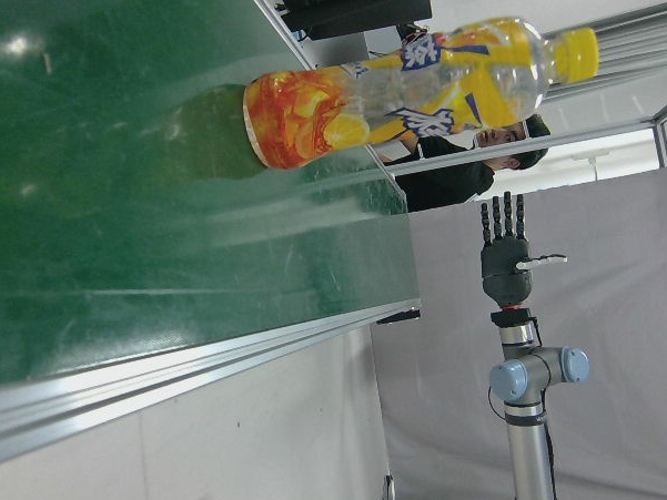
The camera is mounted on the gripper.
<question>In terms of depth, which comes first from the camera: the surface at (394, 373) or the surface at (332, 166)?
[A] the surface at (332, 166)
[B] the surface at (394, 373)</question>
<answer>A</answer>
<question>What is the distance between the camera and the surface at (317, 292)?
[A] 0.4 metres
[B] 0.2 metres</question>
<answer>A</answer>
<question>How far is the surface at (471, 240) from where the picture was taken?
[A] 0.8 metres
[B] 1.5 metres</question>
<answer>B</answer>
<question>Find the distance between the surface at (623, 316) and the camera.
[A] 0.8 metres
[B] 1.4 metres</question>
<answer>B</answer>
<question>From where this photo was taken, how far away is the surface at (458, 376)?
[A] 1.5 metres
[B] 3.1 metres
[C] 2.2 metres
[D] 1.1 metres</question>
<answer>A</answer>
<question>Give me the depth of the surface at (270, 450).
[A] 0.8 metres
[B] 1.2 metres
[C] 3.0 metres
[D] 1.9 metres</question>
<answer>A</answer>
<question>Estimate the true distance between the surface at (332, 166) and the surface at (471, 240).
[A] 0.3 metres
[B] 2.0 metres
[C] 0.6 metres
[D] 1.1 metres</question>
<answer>D</answer>
